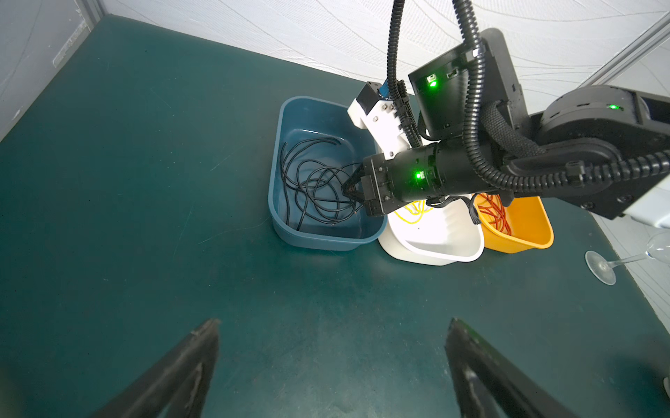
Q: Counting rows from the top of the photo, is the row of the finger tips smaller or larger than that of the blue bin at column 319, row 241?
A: larger
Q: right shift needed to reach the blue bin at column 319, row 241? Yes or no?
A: no
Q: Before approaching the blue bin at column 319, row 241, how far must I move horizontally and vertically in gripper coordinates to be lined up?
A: left: 0.011 m / down: 0.083 m
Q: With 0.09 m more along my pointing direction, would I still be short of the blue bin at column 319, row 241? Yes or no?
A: yes
